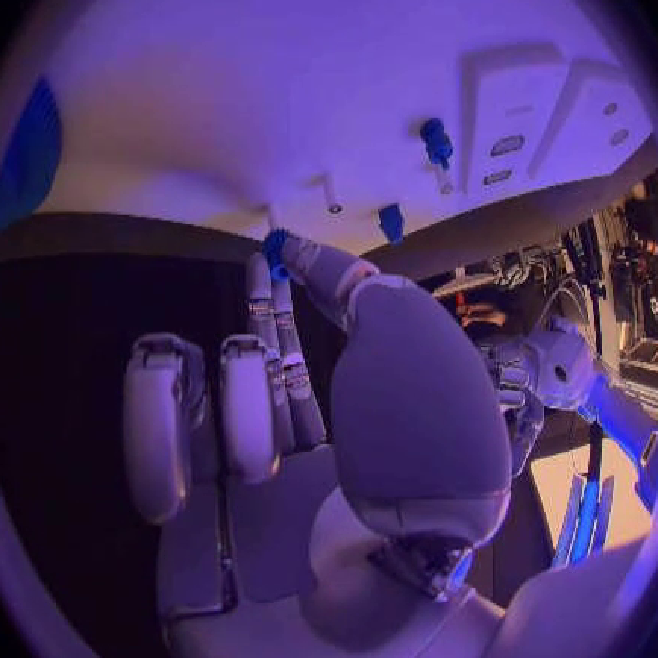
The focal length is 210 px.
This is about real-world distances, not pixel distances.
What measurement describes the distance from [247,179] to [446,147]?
10.5 centimetres

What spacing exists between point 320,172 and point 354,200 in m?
0.04

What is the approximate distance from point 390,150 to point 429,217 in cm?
11.7

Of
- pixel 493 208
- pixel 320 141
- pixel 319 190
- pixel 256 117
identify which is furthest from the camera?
pixel 493 208

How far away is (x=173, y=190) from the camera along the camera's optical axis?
0.257ft

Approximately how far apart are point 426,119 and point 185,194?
5.10 inches

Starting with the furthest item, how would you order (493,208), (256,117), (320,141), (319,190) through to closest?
1. (493,208)
2. (319,190)
3. (320,141)
4. (256,117)

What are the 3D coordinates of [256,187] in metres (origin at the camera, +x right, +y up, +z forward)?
(-0.041, 0.065, 0.102)

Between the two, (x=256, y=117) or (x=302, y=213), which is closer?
(x=256, y=117)

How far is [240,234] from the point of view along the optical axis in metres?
0.14

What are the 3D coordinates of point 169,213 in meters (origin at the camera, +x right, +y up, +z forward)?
(-0.094, 0.055, 0.091)

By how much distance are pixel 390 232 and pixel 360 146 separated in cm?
7.7

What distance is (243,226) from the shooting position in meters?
0.13

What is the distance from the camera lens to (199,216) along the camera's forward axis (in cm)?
10.5

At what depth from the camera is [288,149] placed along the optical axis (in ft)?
0.28

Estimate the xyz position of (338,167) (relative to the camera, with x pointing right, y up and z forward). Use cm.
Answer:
(0.6, 7.5, 10.4)

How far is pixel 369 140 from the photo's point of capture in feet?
0.29

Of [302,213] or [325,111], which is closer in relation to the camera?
[325,111]

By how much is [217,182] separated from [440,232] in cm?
25.3

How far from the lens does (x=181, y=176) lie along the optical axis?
0.242 ft

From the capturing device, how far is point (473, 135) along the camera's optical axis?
0.246ft

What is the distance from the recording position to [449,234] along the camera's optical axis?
0.24 metres

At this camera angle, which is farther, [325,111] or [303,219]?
[303,219]
